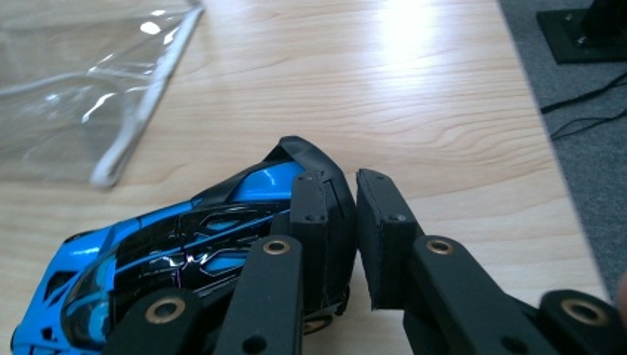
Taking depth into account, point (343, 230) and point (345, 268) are 0.011 metres apart.
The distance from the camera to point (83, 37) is 0.302 metres.
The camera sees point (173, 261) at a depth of 0.093 metres.
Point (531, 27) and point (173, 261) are 1.538 metres apart.
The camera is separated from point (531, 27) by 1.212 metres.
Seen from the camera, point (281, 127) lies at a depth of 0.193 metres.
